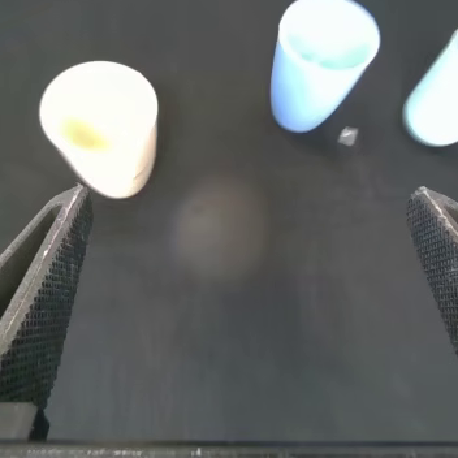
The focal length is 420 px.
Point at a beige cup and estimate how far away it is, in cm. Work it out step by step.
Position in the image: (100, 126)
Endpoints: (98, 61), (98, 193)
Size in pixels = 193 − 61 = 132 px
True size ≈ 10.7 cm
Distance = focal length × true size ÷ size in pixels = 420 × 10.7 ÷ 132 = 34.0 cm
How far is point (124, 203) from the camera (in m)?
0.38
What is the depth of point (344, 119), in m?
0.42
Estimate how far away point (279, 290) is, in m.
0.36
